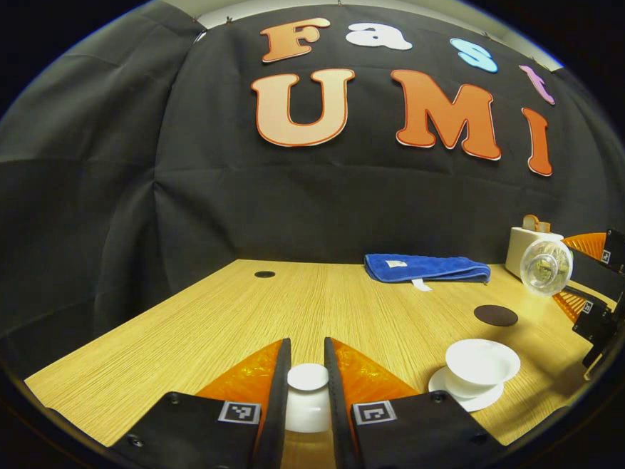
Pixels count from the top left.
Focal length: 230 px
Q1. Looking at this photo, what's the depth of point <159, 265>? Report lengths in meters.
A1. The camera is 0.610 m from point <159, 265>.

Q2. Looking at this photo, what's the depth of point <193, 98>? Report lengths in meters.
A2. The camera is 0.556 m from point <193, 98>.

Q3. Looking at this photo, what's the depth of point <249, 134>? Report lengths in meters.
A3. The camera is 0.617 m from point <249, 134>.

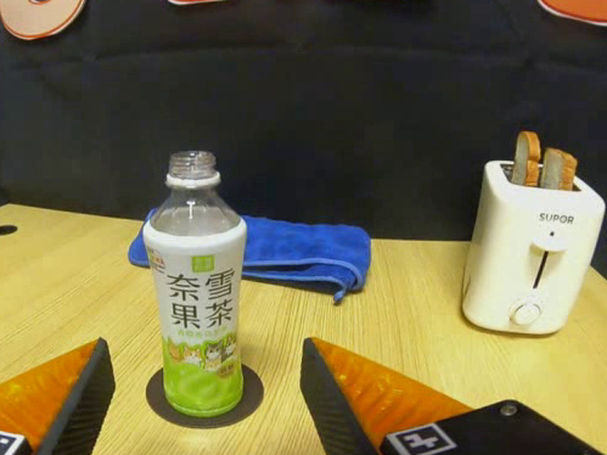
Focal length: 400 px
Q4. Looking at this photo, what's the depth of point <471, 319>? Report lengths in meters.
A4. The camera is 0.342 m from point <471, 319>.

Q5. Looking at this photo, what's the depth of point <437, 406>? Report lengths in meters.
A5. The camera is 0.103 m from point <437, 406>.

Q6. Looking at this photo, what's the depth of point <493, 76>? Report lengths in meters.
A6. The camera is 0.383 m from point <493, 76>.

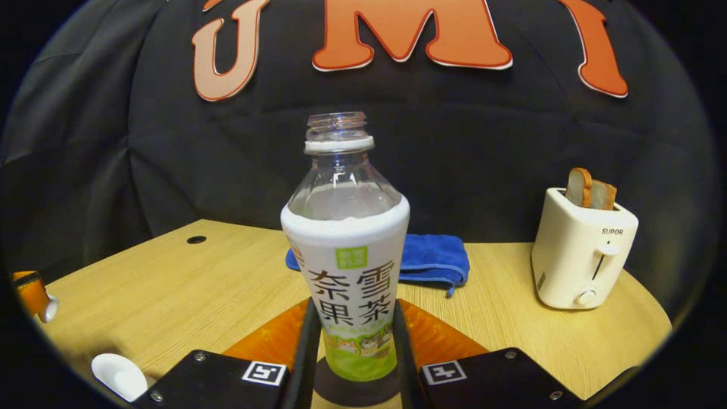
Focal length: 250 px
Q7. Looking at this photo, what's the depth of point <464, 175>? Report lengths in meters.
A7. The camera is 0.365 m from point <464, 175>.

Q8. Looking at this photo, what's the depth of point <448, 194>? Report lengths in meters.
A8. The camera is 0.387 m from point <448, 194>.

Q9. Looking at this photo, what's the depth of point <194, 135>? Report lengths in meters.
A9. The camera is 0.475 m from point <194, 135>.

